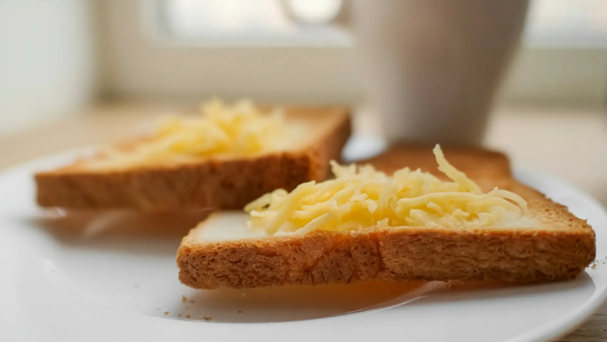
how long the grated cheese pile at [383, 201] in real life 6.9 centimetres.
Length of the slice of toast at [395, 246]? 10.1 centimetres.
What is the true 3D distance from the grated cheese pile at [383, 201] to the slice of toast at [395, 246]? 1.2 centimetres.
